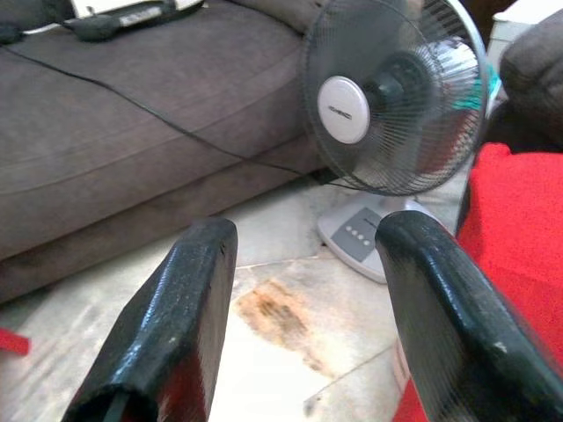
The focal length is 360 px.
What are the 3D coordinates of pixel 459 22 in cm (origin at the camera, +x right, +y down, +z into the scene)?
(21.3, -22.5, 42.5)

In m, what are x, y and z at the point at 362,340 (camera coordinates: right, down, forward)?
(0.161, 0.262, 0.708)

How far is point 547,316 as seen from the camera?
28.8cm

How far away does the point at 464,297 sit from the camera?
0.06 m

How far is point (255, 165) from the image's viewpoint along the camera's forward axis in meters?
0.81

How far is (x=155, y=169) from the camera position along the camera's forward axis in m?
0.66

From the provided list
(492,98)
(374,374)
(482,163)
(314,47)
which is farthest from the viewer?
(374,374)

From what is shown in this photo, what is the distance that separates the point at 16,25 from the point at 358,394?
107.0 centimetres

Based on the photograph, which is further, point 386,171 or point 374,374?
point 374,374

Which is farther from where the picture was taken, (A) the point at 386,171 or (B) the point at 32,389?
(B) the point at 32,389

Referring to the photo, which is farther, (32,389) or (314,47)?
(32,389)

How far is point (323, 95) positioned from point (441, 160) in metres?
0.20

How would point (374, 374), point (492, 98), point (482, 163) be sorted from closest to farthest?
point (482, 163)
point (492, 98)
point (374, 374)

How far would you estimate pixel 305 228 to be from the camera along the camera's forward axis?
91.6 centimetres

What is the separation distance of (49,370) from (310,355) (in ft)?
1.73

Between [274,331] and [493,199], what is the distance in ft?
1.72

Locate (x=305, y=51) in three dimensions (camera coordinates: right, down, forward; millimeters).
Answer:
(39, -261, 587)

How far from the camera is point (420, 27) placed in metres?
0.45

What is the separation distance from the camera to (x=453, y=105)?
470 millimetres

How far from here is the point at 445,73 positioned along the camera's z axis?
0.46m

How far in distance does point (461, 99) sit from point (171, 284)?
1.622 feet

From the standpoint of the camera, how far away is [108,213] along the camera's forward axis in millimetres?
688

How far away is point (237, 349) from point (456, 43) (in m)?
0.64
